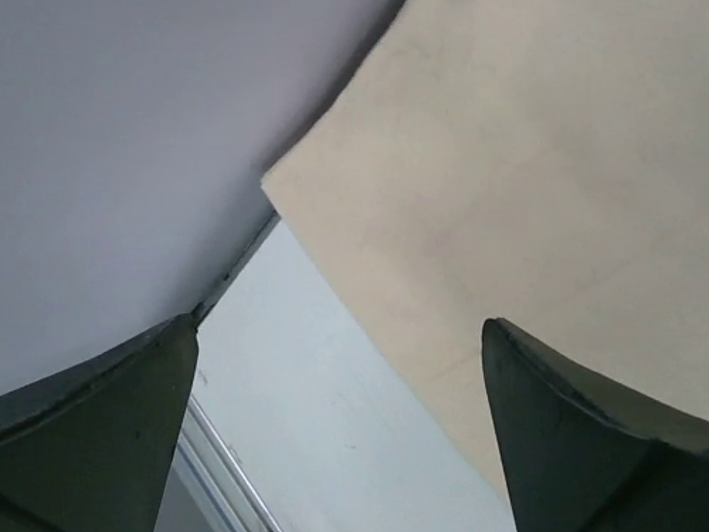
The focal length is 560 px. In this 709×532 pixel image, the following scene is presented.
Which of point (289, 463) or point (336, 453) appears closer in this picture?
point (336, 453)

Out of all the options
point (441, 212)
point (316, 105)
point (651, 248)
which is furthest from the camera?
point (316, 105)

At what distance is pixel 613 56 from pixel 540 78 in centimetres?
3.0

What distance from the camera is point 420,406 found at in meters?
0.329

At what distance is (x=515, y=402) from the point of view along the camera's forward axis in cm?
11.9

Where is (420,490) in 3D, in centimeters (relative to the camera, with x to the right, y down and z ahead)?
(4.1, 13.9, 34.5)

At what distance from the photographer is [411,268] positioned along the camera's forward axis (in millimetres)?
306

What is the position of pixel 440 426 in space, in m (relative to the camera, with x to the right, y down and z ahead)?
(0.050, 0.093, 0.323)

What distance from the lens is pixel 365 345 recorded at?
0.342 metres

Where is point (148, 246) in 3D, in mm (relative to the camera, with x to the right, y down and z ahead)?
(-128, -12, 347)

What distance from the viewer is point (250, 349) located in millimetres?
410

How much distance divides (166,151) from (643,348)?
0.790 ft

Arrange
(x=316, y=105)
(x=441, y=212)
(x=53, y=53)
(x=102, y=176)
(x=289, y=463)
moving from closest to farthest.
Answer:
(x=53, y=53)
(x=102, y=176)
(x=441, y=212)
(x=316, y=105)
(x=289, y=463)

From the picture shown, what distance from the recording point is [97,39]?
7.55 inches

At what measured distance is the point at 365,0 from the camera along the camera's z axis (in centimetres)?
27.2

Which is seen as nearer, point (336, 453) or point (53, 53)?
point (53, 53)

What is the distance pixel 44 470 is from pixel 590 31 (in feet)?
0.782

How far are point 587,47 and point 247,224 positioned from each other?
256mm

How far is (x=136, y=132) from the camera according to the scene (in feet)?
0.811

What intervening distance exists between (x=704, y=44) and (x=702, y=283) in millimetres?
93

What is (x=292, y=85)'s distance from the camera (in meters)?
0.297

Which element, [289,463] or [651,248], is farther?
[289,463]

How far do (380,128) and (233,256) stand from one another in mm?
183
